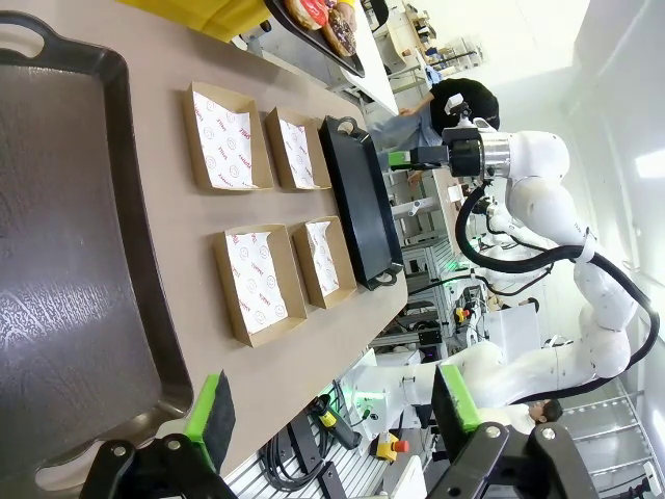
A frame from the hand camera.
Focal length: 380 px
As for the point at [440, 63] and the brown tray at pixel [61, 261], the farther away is the point at [440, 63].
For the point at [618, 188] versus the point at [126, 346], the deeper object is the point at [618, 188].
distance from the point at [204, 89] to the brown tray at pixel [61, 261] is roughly 12.1 inches
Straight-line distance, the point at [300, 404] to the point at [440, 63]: 176.9 inches.
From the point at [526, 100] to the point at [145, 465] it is 177.6 inches.
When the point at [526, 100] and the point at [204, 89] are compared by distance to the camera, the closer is the point at [204, 89].
